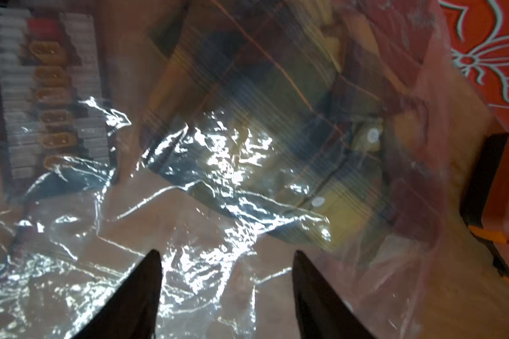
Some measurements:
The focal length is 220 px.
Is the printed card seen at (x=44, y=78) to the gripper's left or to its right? left
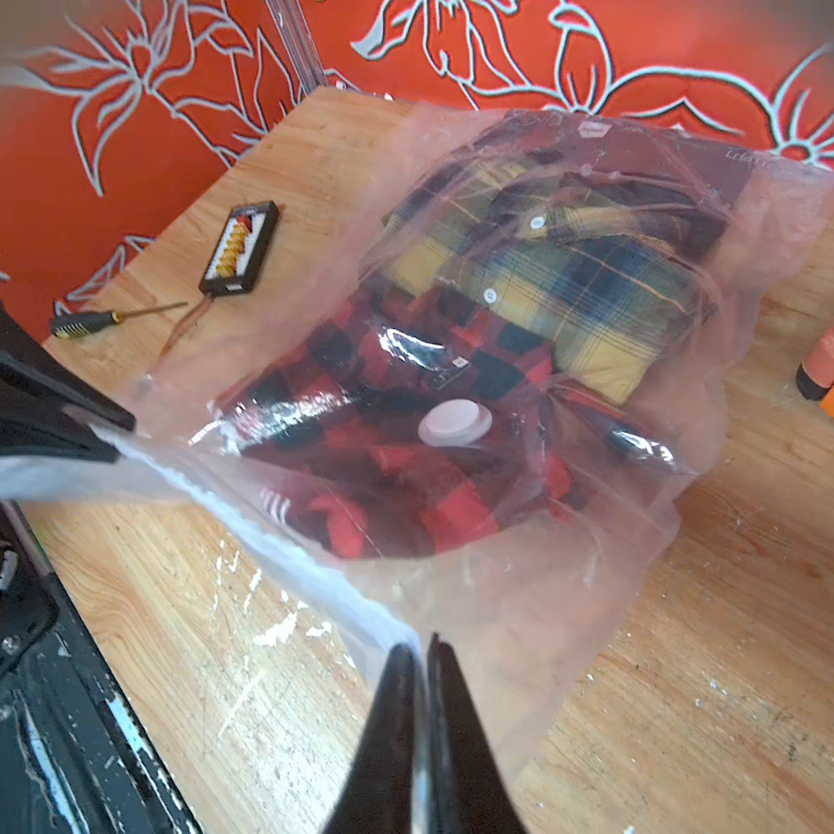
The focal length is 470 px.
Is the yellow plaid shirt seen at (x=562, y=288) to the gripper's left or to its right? right
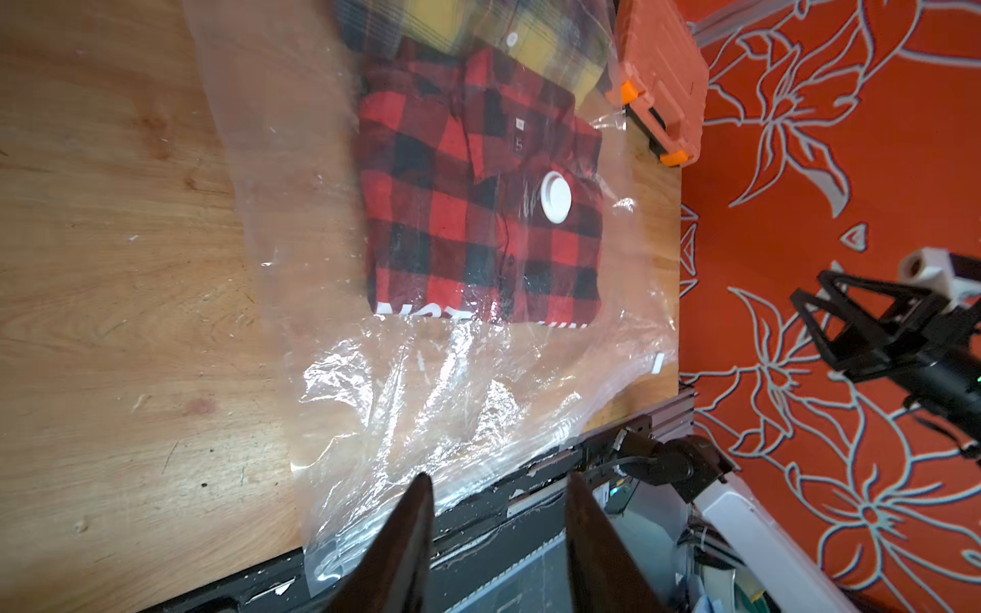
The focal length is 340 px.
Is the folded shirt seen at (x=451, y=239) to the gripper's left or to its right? left
